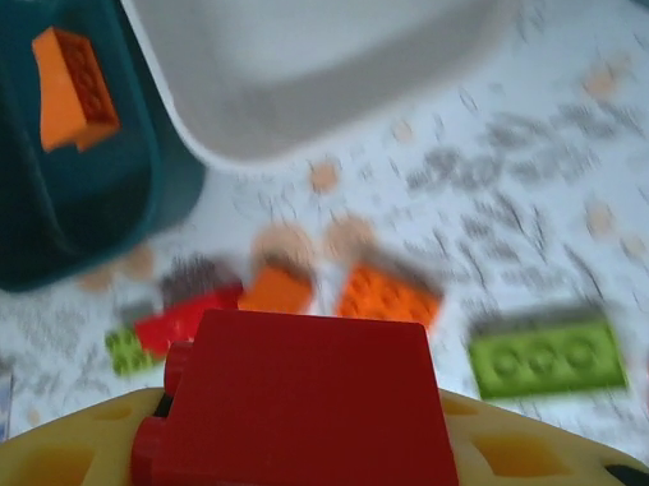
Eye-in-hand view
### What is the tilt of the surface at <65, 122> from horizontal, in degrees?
2 degrees

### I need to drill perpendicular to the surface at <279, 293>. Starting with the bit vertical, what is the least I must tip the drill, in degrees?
46 degrees

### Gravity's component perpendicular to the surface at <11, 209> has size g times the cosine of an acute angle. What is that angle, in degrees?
84 degrees

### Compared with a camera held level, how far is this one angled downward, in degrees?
70 degrees

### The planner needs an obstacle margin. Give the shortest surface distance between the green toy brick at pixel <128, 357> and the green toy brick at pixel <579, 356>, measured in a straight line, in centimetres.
18 cm

